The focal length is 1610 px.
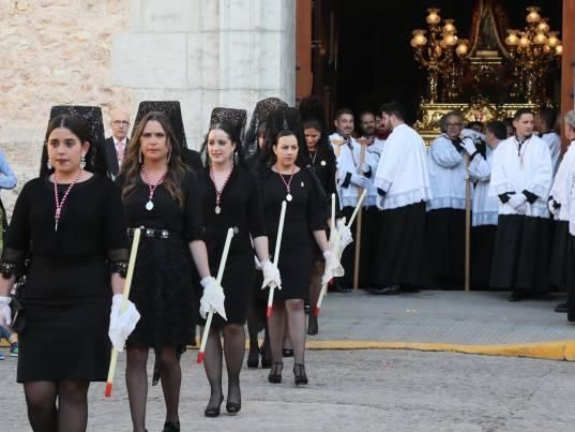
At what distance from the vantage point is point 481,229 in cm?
1633

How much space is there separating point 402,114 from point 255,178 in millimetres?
6111

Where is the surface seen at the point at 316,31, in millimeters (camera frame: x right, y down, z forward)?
(287, -1827, 16010)

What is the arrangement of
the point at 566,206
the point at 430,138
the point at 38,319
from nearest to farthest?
the point at 38,319, the point at 566,206, the point at 430,138

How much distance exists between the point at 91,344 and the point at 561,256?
27.3ft

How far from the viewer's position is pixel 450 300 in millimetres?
14926

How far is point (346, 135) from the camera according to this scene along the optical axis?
16.0 metres

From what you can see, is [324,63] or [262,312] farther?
[324,63]

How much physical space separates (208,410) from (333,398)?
1.03m

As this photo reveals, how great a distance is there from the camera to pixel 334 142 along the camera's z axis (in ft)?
51.5

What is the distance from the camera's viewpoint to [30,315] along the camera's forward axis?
22.0 feet

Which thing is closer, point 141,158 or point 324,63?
point 141,158

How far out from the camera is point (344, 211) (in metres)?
15.8

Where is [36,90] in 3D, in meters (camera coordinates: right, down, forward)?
(-2.34, -1.17, 15.06)

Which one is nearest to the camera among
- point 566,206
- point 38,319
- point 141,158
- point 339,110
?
point 38,319

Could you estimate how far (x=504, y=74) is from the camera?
795 inches

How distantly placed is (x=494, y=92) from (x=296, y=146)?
32.4 ft

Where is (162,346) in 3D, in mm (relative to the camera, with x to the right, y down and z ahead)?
(-633, 660, 8129)

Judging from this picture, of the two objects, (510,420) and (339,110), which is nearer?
(510,420)

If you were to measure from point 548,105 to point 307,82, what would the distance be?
18.0 feet

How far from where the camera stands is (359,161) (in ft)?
51.9

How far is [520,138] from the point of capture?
14964 millimetres

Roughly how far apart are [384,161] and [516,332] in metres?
3.07
